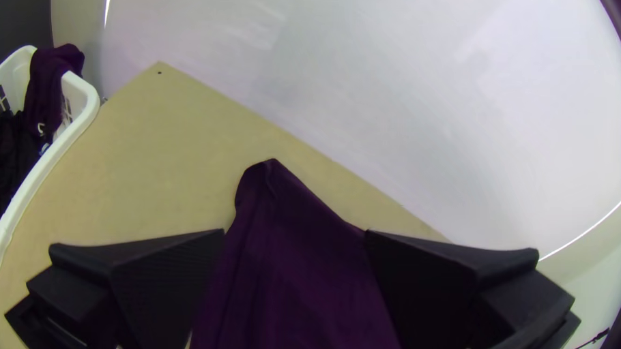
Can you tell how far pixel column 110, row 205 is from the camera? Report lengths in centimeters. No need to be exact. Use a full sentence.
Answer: Pixel column 110, row 205 is at a depth of 18 centimeters.
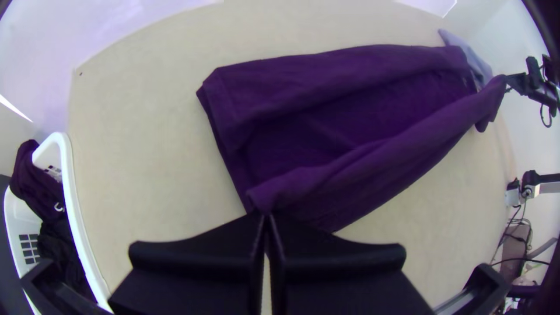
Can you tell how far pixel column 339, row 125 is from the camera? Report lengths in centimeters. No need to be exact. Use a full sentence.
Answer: Pixel column 339, row 125 is at a depth of 21 centimeters.
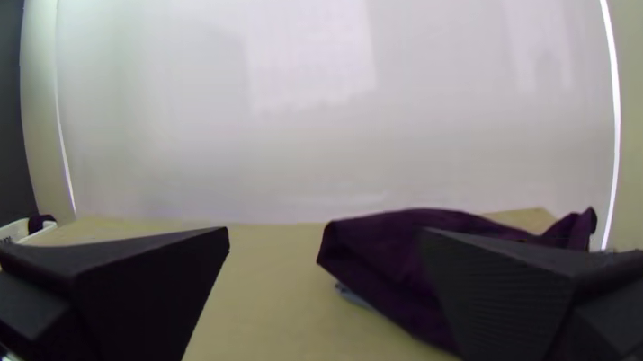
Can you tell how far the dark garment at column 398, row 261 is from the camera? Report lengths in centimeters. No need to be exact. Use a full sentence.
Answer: The dark garment at column 398, row 261 is at a depth of 32 centimeters.
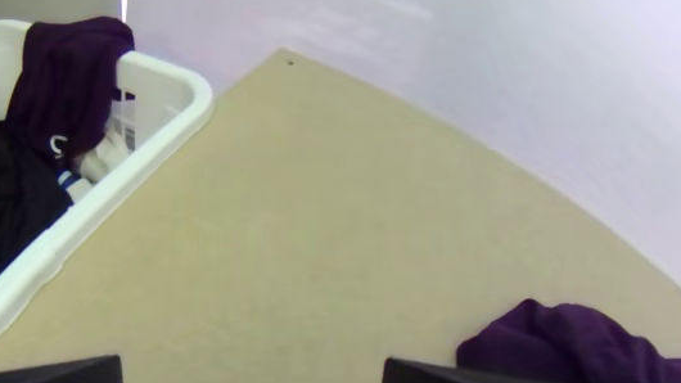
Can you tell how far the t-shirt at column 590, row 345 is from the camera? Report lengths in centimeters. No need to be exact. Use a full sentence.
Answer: The t-shirt at column 590, row 345 is at a depth of 26 centimeters.
